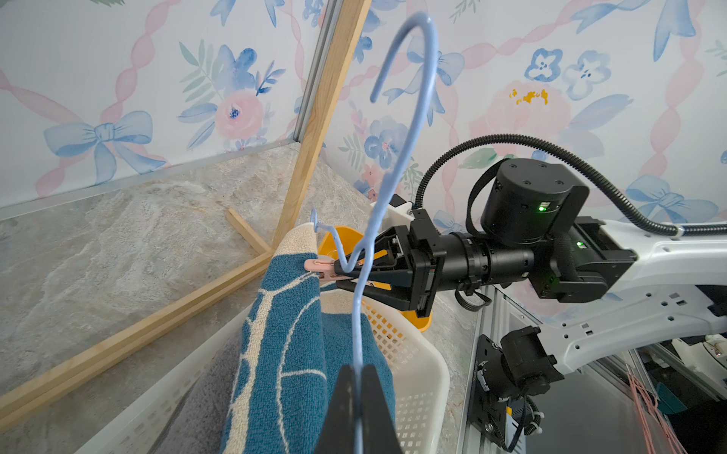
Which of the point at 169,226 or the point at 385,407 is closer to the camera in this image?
the point at 385,407

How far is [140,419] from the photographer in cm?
21.0

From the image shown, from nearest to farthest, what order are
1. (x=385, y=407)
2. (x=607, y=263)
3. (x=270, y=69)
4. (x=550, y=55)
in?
(x=385, y=407) → (x=607, y=263) → (x=550, y=55) → (x=270, y=69)

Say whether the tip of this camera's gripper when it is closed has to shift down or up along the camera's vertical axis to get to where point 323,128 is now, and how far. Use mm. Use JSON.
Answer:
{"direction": "up", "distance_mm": 169}

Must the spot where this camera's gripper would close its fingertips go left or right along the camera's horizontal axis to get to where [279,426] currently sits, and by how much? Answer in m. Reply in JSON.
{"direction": "left", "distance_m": 0.050}

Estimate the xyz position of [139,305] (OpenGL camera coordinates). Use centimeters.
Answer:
(-30.0, -9.6, -34.9)

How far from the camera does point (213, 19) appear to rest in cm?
46.1

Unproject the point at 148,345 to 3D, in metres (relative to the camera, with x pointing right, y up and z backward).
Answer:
(-0.266, -0.137, -0.323)

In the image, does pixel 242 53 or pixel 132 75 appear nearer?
pixel 132 75

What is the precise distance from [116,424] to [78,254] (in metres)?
0.283

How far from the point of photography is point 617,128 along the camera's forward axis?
0.508 metres

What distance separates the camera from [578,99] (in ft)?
1.699

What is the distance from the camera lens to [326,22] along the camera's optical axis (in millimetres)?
678

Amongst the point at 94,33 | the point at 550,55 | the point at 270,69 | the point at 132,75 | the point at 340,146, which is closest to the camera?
the point at 94,33

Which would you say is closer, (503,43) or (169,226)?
(169,226)

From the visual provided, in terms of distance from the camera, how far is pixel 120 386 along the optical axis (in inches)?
11.36

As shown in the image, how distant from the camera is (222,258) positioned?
1.471ft

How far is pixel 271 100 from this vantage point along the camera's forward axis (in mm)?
690

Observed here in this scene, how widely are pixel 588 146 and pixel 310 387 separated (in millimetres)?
692

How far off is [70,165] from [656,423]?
1.388 meters

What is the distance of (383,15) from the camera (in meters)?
0.628

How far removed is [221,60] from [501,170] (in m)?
0.567

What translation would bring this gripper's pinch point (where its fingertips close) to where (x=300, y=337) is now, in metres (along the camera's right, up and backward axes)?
(-0.046, -0.029, -0.108)

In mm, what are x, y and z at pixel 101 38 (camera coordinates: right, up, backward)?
(-361, 255, -358)

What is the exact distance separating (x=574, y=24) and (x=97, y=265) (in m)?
0.885

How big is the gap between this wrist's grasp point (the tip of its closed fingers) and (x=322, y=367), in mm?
111

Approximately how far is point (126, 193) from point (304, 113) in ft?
1.736
